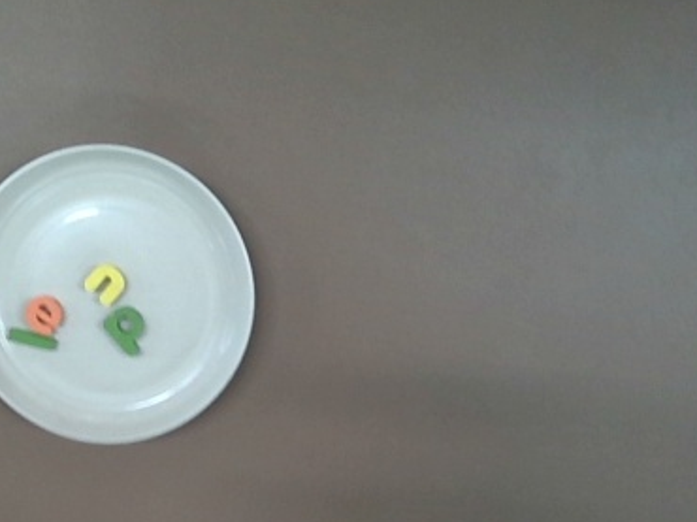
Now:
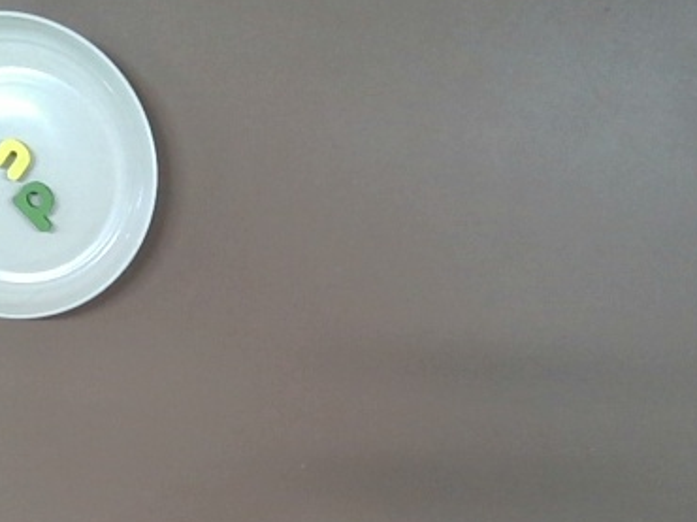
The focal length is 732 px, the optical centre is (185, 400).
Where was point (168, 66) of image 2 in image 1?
[267, 202]
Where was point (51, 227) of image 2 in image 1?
[139, 351]
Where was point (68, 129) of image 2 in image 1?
[164, 257]
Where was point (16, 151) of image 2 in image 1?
[110, 277]
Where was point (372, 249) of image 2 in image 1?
[458, 387]
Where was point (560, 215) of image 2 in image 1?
[646, 362]
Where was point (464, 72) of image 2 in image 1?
[558, 221]
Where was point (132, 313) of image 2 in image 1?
[213, 439]
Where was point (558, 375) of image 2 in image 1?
[638, 517]
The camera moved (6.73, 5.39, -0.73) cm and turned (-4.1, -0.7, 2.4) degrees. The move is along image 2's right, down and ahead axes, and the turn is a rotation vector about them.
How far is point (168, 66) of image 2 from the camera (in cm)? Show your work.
Same point in image 1: (267, 202)
Lens distortion: small
Corrected for the turn = (267, 202) rotated by (4.1, 0.7, -2.4) degrees = (268, 141)
Parallax in x = 268 - 168 = 100 px
Pixels from centre = 268 - 185 = 83 px
Depth = (focal length × move right - pixels from centre × move ahead) / parallax = (732 × 6.73 - 83 × (-0.73)) / 100 = (4926.36 - (-60.59)) / 100 = 4986.95 / 100 = 49.9 cm
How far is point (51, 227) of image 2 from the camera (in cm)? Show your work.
Same point in image 1: (139, 351)
Lens distortion: small
Corrected for the turn = (139, 351) rotated by (4.1, 0.7, -2.4) degrees = (145, 300)
Parallax in x = 145 - 51 = 94 px
Pixels from centre = 145 - 185 = -40 px
Depth = (focal length × move right - pixels from centre × move ahead) / parallax = (732 × 6.73 - (-40) × (-0.73)) / 94 = (4926.36 - 29.2) / 94 = 4897.16 / 94 = 52.1 cm
